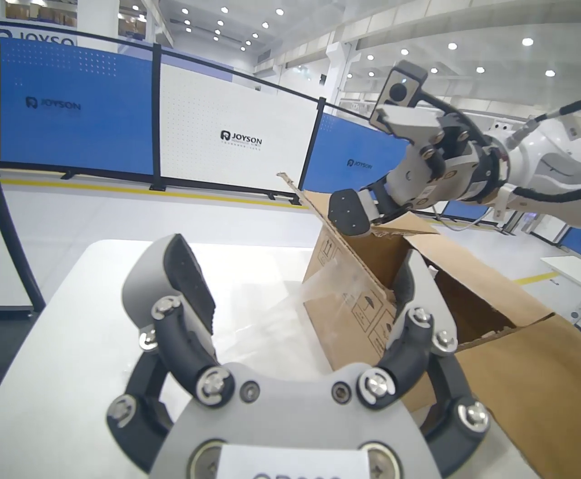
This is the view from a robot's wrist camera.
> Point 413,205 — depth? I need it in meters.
0.215m
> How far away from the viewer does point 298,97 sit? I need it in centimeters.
210.7cm
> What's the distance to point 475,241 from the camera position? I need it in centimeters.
354.2cm
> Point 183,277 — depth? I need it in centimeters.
8.9cm
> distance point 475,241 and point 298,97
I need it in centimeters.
362.5cm
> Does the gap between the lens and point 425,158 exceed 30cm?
nope
